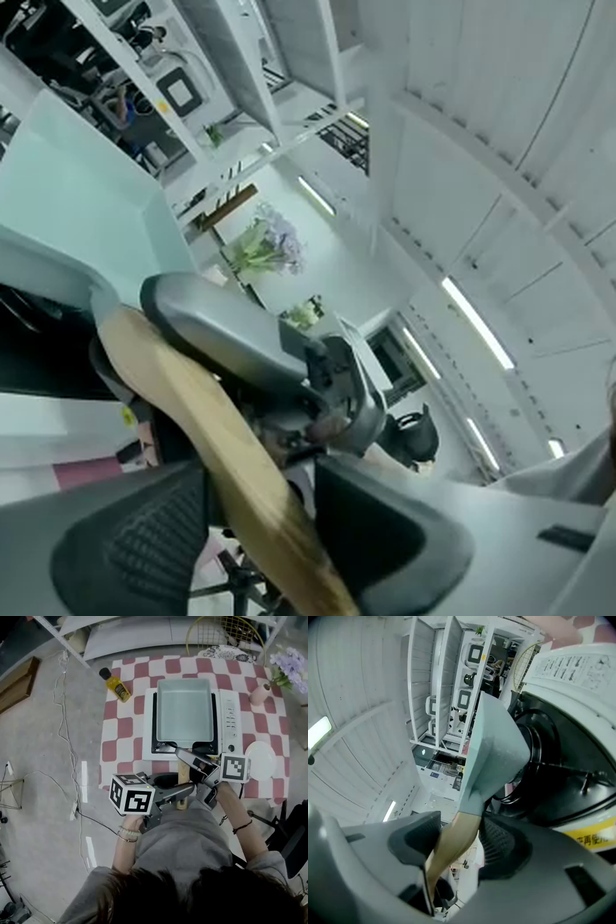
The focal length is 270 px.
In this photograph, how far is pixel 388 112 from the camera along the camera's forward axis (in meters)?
2.31

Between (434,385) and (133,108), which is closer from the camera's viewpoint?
(133,108)

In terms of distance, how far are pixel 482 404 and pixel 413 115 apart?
4929 millimetres

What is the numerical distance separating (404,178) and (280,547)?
11.923 feet

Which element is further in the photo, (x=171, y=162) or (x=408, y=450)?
(x=171, y=162)

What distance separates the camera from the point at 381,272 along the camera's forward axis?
4.97m

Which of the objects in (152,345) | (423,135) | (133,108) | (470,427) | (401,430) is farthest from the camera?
(470,427)

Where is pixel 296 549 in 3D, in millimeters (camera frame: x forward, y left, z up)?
(69, 1, -80)

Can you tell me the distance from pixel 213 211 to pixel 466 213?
3.83 m

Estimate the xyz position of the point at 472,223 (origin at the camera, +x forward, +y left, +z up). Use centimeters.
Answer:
(256.6, -168.7, 87.0)

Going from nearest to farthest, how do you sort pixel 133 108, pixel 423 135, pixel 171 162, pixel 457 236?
pixel 133 108 → pixel 171 162 → pixel 423 135 → pixel 457 236

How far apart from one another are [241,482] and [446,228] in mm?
3485

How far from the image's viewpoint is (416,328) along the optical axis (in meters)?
5.23

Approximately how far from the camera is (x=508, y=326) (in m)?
2.87

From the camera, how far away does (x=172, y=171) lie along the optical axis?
1.55 meters

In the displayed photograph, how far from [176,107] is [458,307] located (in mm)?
3060

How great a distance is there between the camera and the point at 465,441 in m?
5.21

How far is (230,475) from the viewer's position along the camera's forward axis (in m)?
0.08

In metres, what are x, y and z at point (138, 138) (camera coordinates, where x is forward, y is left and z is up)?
(1.355, 1.028, 1.115)

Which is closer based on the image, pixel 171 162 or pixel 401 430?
pixel 401 430

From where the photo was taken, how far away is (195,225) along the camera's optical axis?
4.35 meters

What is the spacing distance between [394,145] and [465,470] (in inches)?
251.06

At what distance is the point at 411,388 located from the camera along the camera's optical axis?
5421 mm
